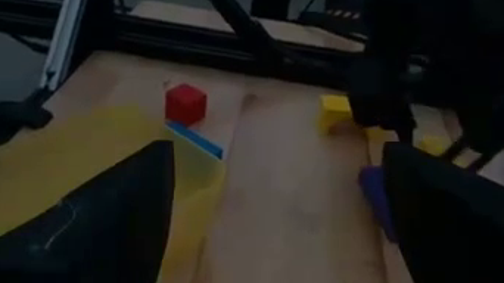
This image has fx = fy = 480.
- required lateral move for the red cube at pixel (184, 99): Left.
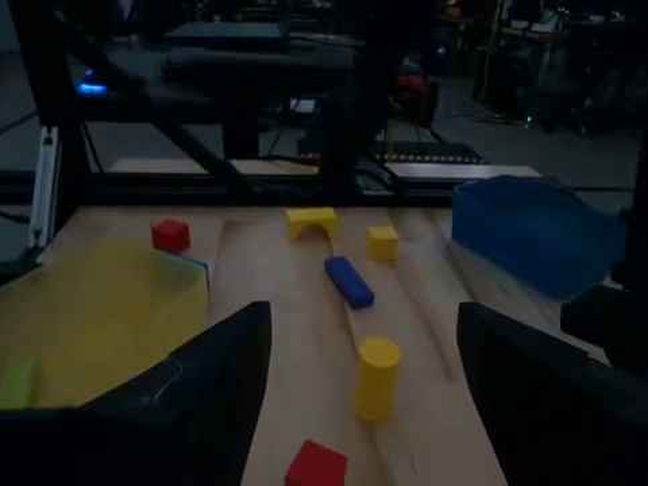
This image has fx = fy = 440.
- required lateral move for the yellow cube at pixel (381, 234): Right.
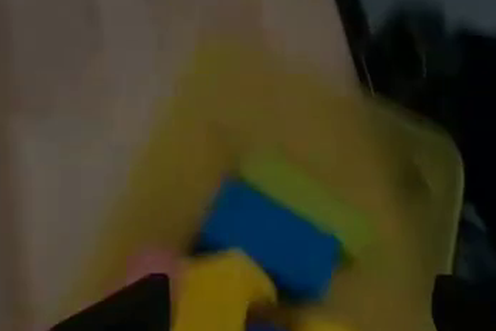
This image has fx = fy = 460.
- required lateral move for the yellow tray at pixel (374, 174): Right.
